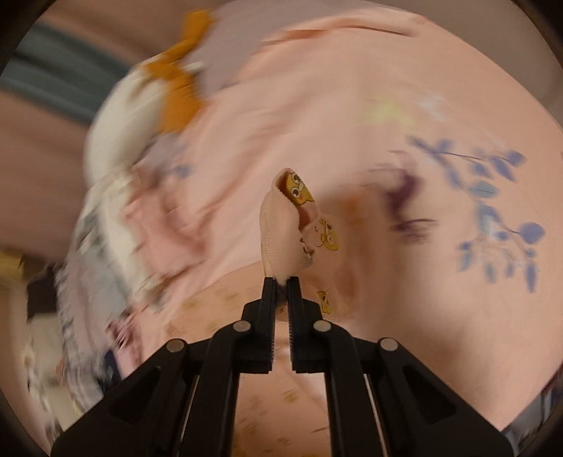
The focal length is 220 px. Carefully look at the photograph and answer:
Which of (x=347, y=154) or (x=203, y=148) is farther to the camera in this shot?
(x=203, y=148)

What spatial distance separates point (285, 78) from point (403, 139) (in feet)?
0.867

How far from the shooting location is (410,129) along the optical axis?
281mm

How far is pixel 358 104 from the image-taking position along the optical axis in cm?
31.6

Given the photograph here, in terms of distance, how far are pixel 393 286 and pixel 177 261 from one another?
37.0cm

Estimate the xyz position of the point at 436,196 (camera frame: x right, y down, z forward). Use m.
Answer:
(0.232, -0.052, 0.262)

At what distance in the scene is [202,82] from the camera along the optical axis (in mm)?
458

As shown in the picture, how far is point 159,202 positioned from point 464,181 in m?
0.520

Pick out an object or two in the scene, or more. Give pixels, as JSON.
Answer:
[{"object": "pink sheet", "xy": [404, 105]}]

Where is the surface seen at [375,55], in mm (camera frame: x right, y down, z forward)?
(191, -357, 300)

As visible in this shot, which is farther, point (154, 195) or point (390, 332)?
point (154, 195)

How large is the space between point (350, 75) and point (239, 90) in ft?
0.782

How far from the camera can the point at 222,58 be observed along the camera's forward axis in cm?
46.5

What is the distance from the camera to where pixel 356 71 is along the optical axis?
31.7cm

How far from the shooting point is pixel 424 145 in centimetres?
27.1

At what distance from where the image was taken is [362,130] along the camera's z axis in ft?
1.032

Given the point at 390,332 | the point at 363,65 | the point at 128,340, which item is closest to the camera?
the point at 390,332

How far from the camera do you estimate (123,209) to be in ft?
1.278
